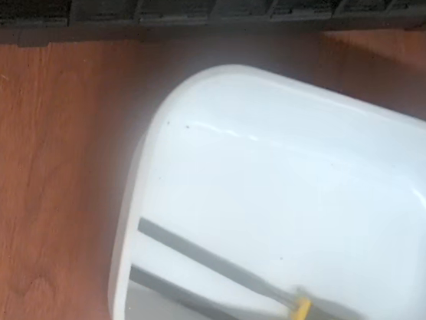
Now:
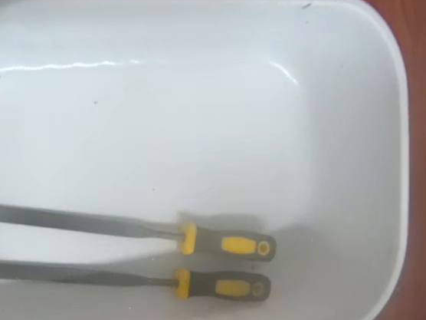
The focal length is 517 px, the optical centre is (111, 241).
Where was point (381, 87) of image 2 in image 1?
out of view
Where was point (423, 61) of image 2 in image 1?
out of view
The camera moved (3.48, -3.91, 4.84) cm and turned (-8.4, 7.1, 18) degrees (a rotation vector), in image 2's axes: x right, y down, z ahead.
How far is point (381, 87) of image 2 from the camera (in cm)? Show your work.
In image 1: out of view, so can't triangulate
Estimated depth ≈ 27.7 cm
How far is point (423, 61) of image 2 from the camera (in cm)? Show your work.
In image 1: out of view, so can't triangulate
Estimated depth ≈ 36.6 cm
